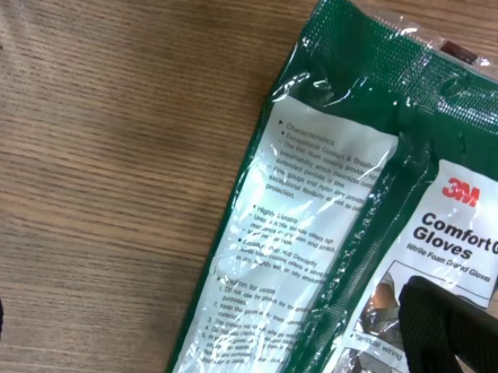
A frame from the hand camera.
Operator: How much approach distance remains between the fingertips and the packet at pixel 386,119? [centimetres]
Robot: About 7.2 centimetres.
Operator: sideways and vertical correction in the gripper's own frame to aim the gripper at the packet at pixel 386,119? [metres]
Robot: 0.073 metres to the right, 0.026 metres up.
